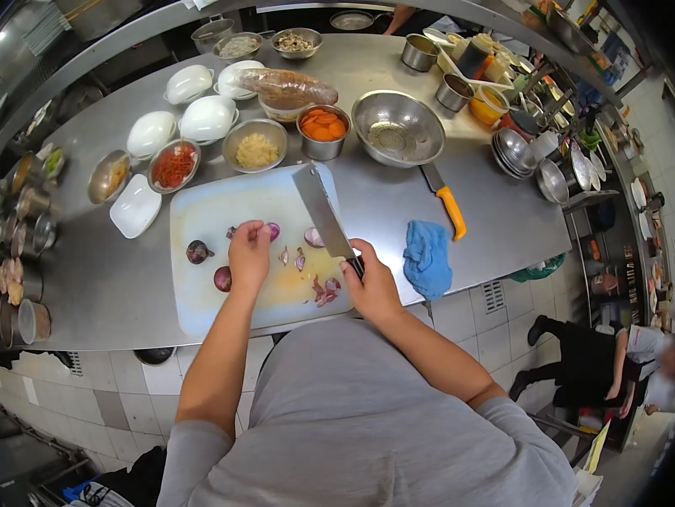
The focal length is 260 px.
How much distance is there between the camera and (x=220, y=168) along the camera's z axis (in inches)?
24.72

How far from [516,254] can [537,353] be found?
1.61 metres

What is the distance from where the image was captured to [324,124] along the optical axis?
563 mm

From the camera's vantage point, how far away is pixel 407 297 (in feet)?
1.90

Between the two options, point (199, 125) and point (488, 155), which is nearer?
point (199, 125)

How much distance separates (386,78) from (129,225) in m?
0.90

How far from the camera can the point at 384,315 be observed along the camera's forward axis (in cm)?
39.0

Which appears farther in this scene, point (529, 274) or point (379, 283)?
point (529, 274)

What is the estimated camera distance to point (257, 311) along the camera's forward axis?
20.20 inches

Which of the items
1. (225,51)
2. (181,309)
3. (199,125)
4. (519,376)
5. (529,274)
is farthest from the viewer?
(519,376)

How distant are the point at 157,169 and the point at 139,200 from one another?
0.10 metres

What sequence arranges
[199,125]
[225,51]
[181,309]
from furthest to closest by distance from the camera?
[225,51] → [199,125] → [181,309]

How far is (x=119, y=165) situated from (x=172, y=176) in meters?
0.18

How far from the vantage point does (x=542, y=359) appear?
1.50m

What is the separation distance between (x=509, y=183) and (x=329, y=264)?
645mm

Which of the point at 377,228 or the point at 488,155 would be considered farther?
the point at 488,155

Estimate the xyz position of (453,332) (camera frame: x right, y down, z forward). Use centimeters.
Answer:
(73.8, 49.0, 147.1)

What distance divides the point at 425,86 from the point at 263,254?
944 millimetres

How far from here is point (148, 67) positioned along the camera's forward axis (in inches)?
50.67

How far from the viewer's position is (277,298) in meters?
0.52

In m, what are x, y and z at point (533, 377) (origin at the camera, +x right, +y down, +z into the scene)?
(1.592, 0.969, 1.460)

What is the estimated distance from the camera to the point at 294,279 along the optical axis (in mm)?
526

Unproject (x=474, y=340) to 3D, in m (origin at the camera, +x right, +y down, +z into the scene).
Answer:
(0.918, 0.564, 1.481)
